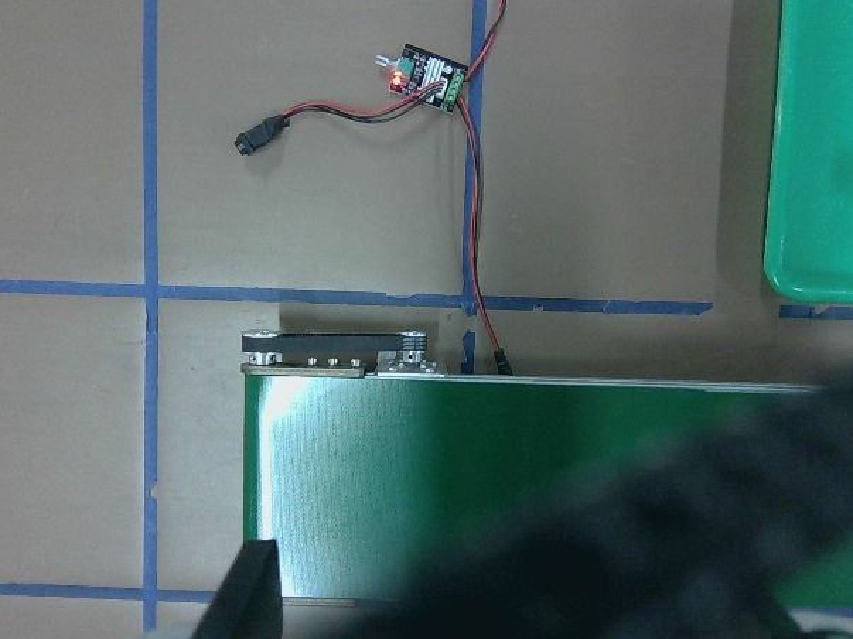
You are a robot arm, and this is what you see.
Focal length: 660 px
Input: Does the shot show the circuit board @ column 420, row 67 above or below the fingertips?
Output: Above.
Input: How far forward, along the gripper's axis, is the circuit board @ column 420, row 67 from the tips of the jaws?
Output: 341 millimetres.
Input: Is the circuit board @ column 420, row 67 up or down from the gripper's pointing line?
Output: Up.
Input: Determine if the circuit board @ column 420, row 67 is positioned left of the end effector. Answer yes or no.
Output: Yes.
